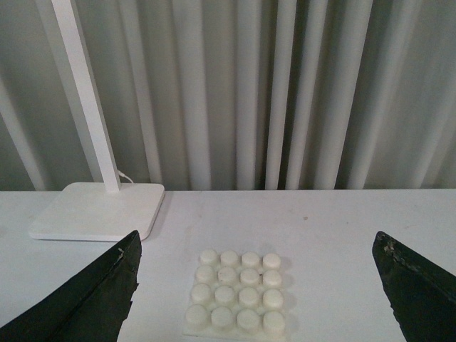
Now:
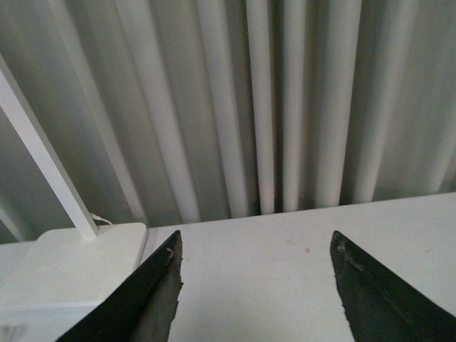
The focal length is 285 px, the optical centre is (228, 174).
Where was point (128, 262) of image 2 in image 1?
[148, 212]
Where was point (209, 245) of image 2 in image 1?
[219, 208]
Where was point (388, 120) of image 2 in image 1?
[383, 114]
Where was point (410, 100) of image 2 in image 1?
[403, 101]
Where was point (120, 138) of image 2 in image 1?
[152, 105]
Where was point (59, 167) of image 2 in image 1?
[102, 118]
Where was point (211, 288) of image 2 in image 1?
[221, 238]
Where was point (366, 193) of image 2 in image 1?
[359, 180]
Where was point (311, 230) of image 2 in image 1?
[309, 205]
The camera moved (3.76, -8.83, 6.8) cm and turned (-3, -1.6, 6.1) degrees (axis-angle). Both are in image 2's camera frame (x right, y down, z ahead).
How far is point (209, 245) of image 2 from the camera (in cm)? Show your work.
In image 1: (219, 208)
Lens distortion: small
Without the rotation = (219, 208) rotated by (3, 1.6, -6.1) degrees = (230, 193)
Shift in y = 193 - 245 = -52 px
Pixels from centre = 193 - 174 = 19 px
Depth = (focal length * move down - pixels from centre * move ahead) / shift = (285 * (-8.83) - 19 * 6.8) / (-52) = (-2516.55 - 129.2) / (-52) = -2645.75 / (-52) = 50.9 cm
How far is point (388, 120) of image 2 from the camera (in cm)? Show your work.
In image 1: (383, 114)
Lens distortion: small
Without the rotation = (383, 114) rotated by (3, 1.6, -6.1) degrees = (387, 80)
Shift in y = 80 - 120 = -40 px
Pixels from centre = 80 - 174 = -94 px
Depth = (focal length * move down - pixels from centre * move ahead) / shift = (285 * (-8.83) - (-94) * 6.8) / (-40) = (-2516.55 - (-639.2)) / (-40) = -1877.35 / (-40) = 46.9 cm
